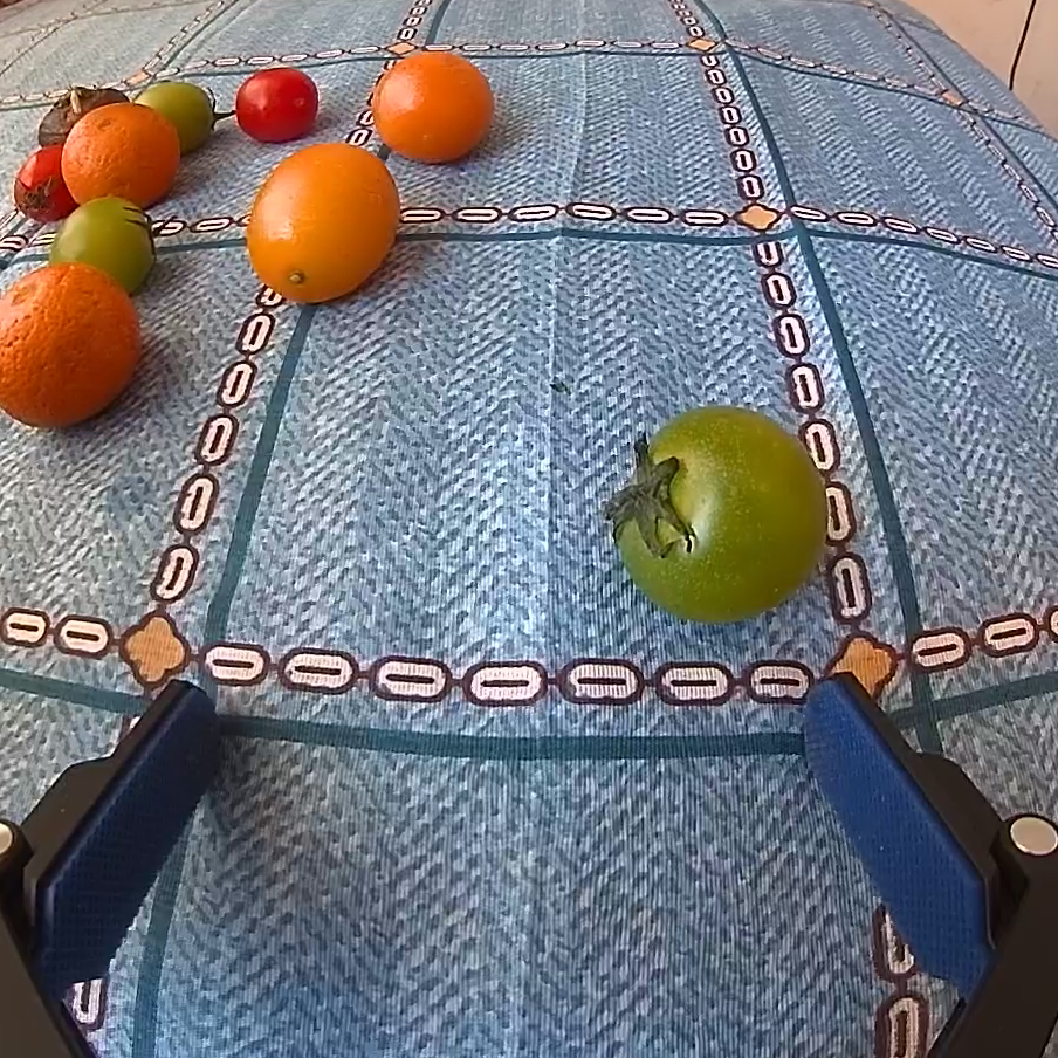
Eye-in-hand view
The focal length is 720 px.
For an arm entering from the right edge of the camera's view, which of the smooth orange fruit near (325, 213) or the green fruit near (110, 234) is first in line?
the smooth orange fruit
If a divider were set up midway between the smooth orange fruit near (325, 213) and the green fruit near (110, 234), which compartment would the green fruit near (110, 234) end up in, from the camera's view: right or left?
left
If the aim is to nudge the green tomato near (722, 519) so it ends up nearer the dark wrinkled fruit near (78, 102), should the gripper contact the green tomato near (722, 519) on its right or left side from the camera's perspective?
right
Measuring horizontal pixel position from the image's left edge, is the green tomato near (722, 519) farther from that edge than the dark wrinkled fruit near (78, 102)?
yes
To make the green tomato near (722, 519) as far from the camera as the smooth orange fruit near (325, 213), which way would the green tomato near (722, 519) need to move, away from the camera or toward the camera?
away from the camera
